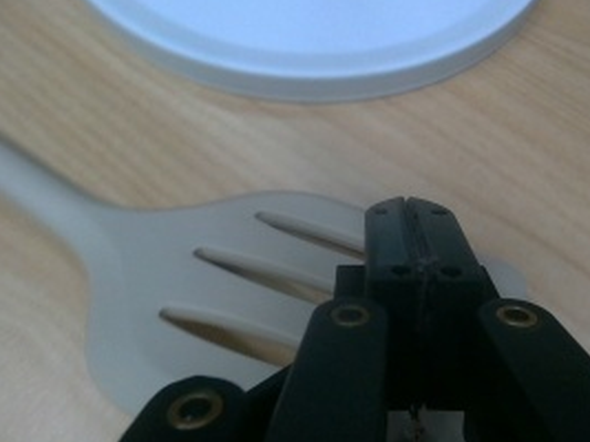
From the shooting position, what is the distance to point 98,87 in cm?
17.5

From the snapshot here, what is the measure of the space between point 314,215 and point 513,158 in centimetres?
7.1

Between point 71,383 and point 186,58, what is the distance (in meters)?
0.104

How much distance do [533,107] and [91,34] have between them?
0.538 feet

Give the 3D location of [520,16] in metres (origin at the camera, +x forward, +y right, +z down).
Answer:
(0.170, 0.085, -0.077)

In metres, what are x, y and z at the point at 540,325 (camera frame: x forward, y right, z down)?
(0.065, 0.035, 0.015)

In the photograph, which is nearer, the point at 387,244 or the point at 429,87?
the point at 387,244

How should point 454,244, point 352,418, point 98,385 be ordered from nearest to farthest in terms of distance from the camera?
point 352,418 → point 454,244 → point 98,385

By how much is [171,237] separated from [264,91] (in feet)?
0.192

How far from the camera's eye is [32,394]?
0.437ft

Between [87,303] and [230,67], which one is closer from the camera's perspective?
[87,303]

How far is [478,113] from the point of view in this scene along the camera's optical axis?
0.164 metres

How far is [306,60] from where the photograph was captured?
0.163 meters

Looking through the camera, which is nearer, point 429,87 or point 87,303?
point 87,303

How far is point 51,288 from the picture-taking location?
0.475ft

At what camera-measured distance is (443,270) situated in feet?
0.263

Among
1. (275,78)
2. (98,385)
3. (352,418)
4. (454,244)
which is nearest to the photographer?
(352,418)

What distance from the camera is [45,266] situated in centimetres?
14.8

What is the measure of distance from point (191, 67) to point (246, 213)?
0.056 metres

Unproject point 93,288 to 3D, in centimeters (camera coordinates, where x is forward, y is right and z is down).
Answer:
(14.4, -5.6, 1.9)

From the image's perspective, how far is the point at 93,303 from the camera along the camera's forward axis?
14.1 cm

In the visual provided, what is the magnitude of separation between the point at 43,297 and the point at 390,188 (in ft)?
0.347

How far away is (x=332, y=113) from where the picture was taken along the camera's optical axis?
0.166m
